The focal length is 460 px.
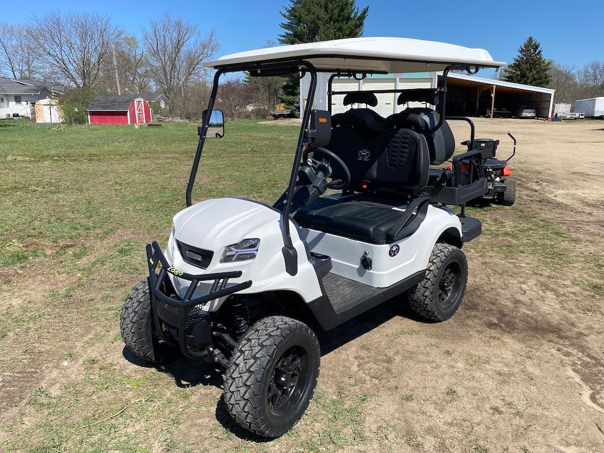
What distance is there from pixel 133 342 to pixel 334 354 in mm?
1352

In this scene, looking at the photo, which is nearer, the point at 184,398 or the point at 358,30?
the point at 184,398

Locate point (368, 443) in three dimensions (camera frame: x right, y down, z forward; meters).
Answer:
(0.35, 1.14, 2.41)

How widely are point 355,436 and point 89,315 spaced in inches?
98.0

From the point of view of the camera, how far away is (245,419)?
2.26 metres

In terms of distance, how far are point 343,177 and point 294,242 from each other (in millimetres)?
1251

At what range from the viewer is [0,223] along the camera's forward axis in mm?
6438

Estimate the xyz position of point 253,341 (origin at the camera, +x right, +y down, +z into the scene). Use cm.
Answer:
(-25, 59, 234)

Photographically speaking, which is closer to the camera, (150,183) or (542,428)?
(542,428)

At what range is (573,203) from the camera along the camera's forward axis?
766 centimetres

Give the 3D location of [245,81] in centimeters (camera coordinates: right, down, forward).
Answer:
(-639, -1625, 5134)

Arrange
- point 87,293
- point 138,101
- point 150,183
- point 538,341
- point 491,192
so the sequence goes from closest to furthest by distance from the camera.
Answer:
point 538,341 → point 87,293 → point 491,192 → point 150,183 → point 138,101

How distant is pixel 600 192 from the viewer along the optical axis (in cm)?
843

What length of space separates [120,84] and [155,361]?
2321 inches

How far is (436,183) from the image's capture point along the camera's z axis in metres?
3.96

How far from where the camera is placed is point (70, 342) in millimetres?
3393

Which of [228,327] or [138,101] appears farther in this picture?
[138,101]

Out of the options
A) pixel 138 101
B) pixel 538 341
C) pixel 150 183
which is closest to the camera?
pixel 538 341

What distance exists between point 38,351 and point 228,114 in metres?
39.7

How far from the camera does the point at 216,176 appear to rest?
10516 mm

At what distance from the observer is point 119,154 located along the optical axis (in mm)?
14773

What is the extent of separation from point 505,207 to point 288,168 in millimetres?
5401

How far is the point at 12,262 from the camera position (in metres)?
4.97
